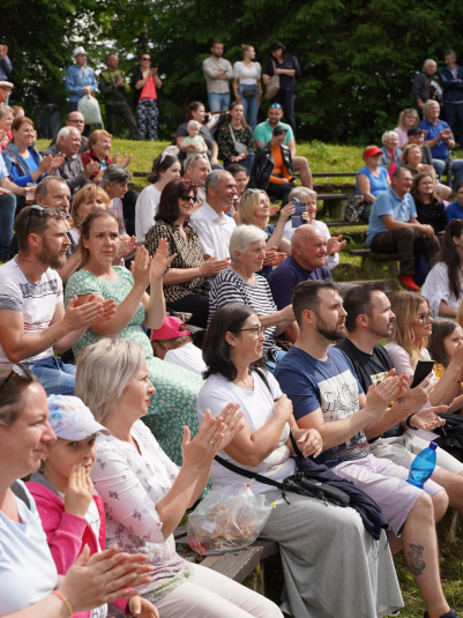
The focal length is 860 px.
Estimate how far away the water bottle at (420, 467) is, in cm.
413.3
